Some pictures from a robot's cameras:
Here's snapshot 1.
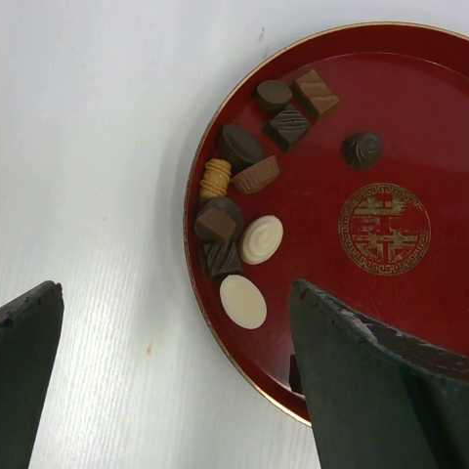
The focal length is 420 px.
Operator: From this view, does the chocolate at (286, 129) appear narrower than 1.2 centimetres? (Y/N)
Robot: N
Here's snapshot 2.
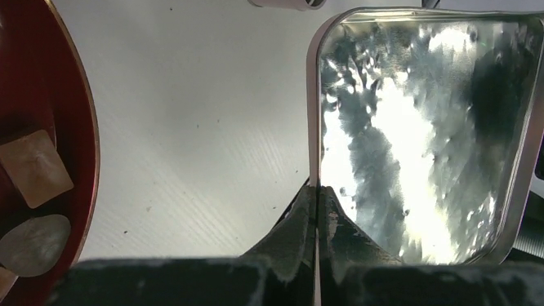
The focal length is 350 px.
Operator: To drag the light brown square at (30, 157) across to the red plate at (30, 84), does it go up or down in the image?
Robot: up
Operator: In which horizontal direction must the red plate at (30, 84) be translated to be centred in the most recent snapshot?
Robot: right
